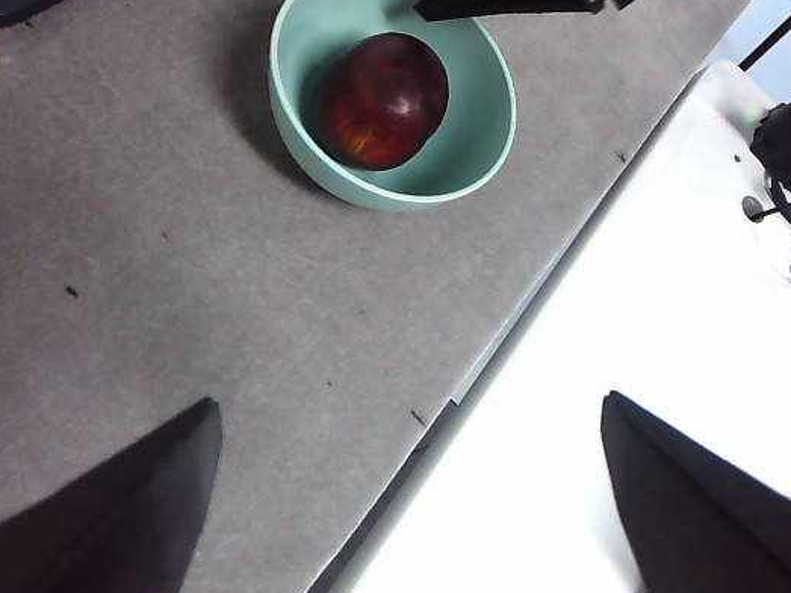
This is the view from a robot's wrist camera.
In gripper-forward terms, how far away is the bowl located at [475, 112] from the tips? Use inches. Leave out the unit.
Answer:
9.7
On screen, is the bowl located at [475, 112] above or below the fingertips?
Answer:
above
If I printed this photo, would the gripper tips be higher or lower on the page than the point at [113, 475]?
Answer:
higher
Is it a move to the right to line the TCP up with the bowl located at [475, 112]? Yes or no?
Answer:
yes
